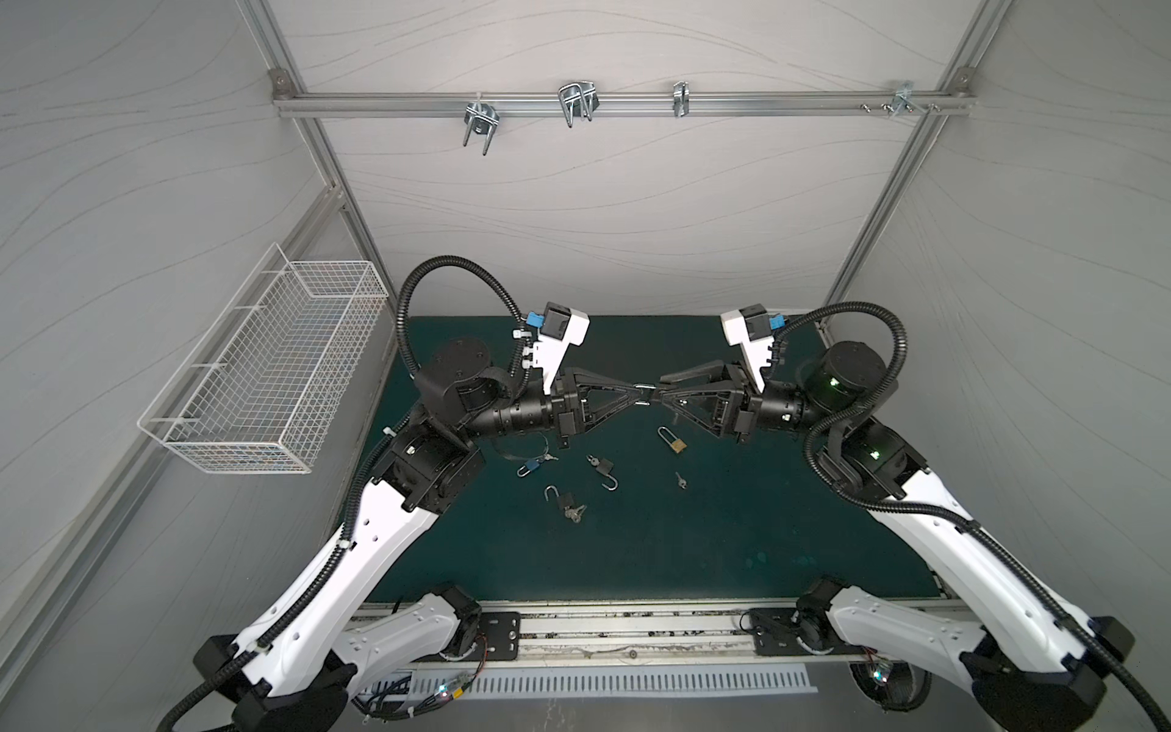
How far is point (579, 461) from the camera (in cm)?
95.6
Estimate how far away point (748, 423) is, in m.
0.483
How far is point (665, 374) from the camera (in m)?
0.547
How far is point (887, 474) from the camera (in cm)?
46.6
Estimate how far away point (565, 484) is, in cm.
92.3
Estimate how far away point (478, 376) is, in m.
0.415
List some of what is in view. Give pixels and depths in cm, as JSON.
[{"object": "black padlock open shackle", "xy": [605, 466], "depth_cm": 94.8}, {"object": "brass padlock", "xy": [676, 443], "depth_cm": 98.0}, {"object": "aluminium base rail", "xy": [487, 624], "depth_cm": 76.1}, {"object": "black padlock with keys", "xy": [566, 501], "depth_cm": 89.8}]
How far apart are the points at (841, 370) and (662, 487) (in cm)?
55.5
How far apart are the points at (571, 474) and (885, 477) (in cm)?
60.8
